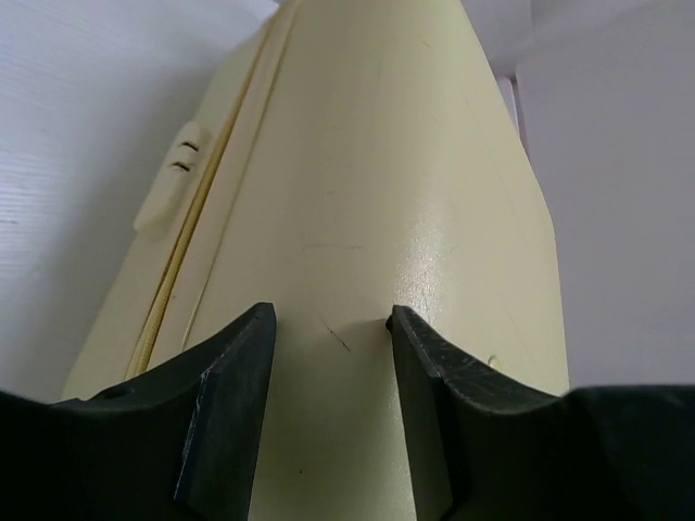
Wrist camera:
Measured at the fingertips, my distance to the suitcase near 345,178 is 5.8cm.
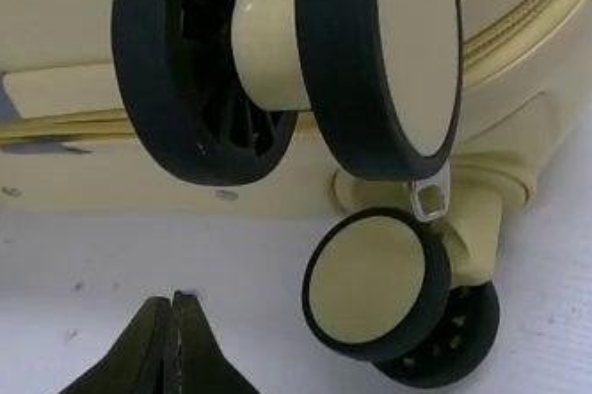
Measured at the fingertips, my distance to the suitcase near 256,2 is 6.5cm.
